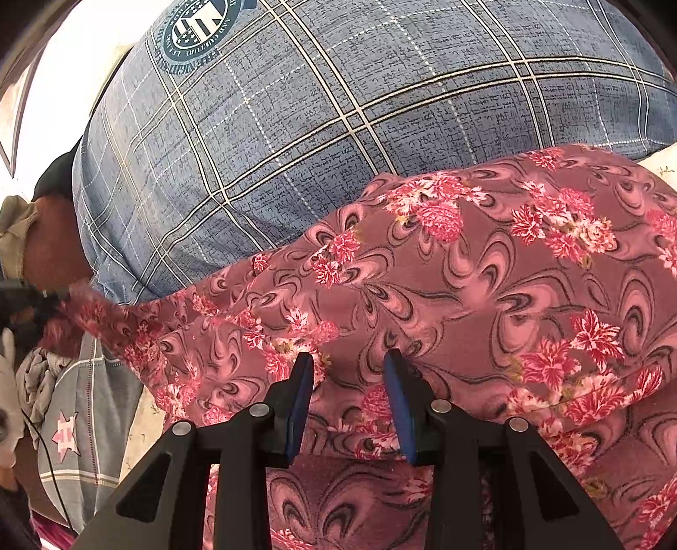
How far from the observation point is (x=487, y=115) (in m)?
0.169

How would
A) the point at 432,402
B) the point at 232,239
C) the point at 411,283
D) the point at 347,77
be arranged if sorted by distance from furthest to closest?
the point at 232,239, the point at 347,77, the point at 411,283, the point at 432,402

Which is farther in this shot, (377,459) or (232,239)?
(232,239)

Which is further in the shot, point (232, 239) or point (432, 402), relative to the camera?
point (232, 239)

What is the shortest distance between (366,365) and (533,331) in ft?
0.244

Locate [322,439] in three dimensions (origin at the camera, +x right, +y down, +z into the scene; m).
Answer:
(-0.007, 0.072, 0.101)

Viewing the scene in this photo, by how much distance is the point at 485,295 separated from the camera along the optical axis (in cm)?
10.2

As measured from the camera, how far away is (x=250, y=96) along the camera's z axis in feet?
0.635

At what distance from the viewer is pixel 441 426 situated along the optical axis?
0.064m

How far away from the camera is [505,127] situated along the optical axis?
0.169 m

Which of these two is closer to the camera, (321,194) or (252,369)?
(252,369)

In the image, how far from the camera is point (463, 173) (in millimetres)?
139

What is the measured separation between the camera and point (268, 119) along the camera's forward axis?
0.202m

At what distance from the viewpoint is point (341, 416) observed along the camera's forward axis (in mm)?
105

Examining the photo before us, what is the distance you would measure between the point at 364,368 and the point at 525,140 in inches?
9.03

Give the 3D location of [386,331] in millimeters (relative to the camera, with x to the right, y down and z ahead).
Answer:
(22, 26, 119)

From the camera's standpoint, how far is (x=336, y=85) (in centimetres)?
18.0

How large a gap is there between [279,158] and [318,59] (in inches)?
3.88

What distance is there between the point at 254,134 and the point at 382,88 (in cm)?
11.8

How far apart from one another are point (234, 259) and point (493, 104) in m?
0.291

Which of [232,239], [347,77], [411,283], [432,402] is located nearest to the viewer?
[432,402]

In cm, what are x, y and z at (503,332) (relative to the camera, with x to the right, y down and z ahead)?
(6.5, 2.2, 8.9)

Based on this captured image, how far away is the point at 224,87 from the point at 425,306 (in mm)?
259
